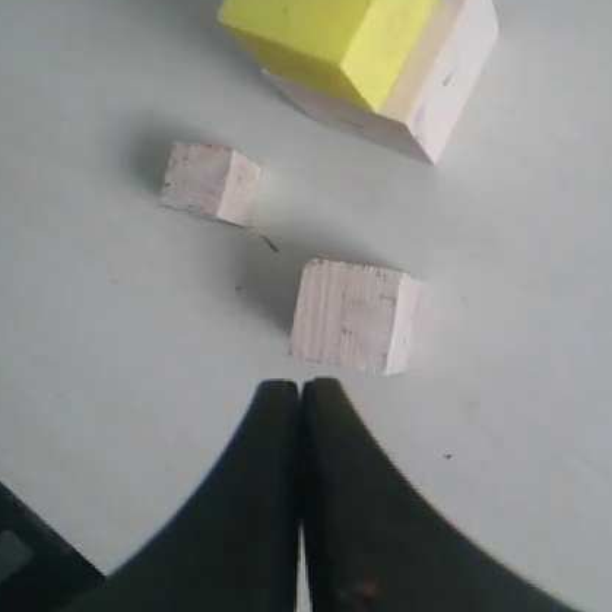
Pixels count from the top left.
Q1. which way vertically in the image should the gripper go to back away from the bright yellow cube @ 330,2, down or up?
(A) down
(B) up
A1. A

Q2. The large pale wood cube @ 415,121 left or right of gripper?
(A) left
(B) right
A2. B

Q3. What 3D move in camera directions (left/right, up/down, forward/back) takes the bright yellow cube @ 330,2 to the position of the small cube @ 357,308?
(A) right 1.7 centimeters, up 12.4 centimeters, forward 7.2 centimeters
(B) right 1.7 centimeters, down 12.4 centimeters, forward 7.2 centimeters
A3. B

Q4. Would the fingertips undershoot the level of the large pale wood cube @ 415,121 were the gripper moved 43 centimeters forward along its axis?
(A) No
(B) Yes
A4. A

